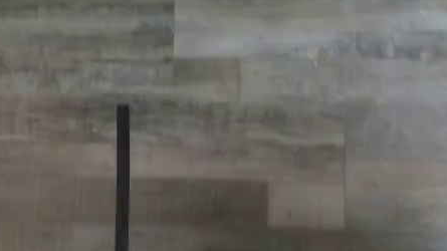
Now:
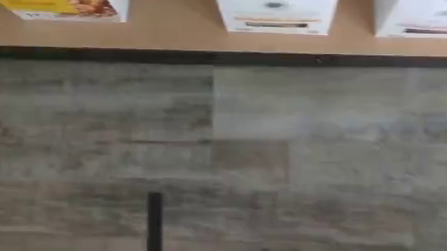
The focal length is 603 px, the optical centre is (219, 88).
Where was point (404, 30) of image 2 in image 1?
out of view
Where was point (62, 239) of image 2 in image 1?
[42, 145]
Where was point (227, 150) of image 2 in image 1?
[186, 67]
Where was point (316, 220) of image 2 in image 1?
[263, 125]
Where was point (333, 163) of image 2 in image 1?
[279, 77]
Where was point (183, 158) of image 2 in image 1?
[147, 74]
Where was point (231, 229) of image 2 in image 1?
[190, 134]
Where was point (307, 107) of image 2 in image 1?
[257, 29]
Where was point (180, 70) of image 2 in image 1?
out of view
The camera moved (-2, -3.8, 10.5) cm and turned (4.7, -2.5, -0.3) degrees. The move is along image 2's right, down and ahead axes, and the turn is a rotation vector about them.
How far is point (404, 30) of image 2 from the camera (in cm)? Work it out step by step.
In image 1: out of view, so can't triangulate
Estimated depth ≈ 66.5 cm
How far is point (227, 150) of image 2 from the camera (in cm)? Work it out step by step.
In image 1: (186, 67)
Lens distortion: small
Without the rotation = (186, 67) rotated by (-4.7, 2.5, 0.3) degrees = (212, 116)
Parallax in y = 116 - 150 = -34 px
Pixels from centre = 116 - 88 = 28 px
Depth = (focal length · move down - pixels from centre · move ahead) / parallax = (603 · (-3.8) - 28 · 10.5) / (-34) = (-2291.4 - 294) / (-34) = -2585.4 / (-34) = 76.0 cm
